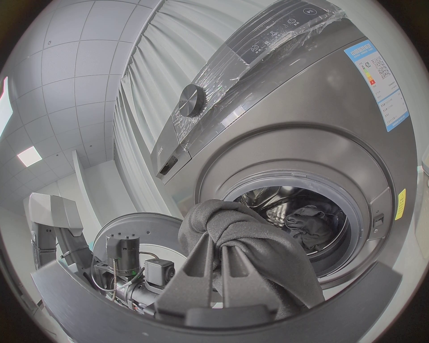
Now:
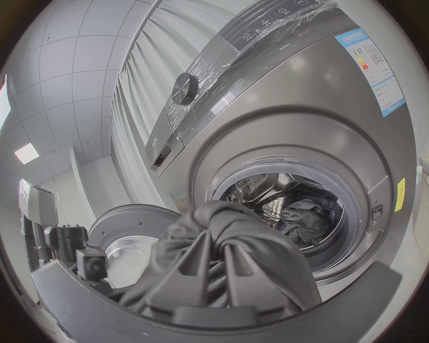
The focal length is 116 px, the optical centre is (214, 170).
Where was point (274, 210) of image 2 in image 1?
[277, 215]
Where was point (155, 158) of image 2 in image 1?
[161, 167]
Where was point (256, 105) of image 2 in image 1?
[264, 121]
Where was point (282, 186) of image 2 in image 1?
[286, 192]
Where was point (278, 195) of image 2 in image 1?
[283, 200]
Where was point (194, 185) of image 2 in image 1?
[200, 195]
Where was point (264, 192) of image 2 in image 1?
[268, 198]
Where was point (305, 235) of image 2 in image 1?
[309, 241]
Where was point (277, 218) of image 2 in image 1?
[281, 223]
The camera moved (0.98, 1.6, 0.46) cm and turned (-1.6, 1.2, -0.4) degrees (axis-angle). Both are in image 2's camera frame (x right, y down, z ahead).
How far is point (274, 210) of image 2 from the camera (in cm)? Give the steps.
In image 1: (277, 215)
Lens distortion: too large to triangulate
Depth ≈ 50.5 cm
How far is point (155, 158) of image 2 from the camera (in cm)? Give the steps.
In image 1: (161, 167)
Lens distortion: small
With the camera's turn undone = (161, 167) rotated by (1.6, -1.2, 0.4) degrees = (158, 163)
Disparity in y = 163 − 158 = 5 px, too small to triangulate
Depth ≈ 31.9 cm
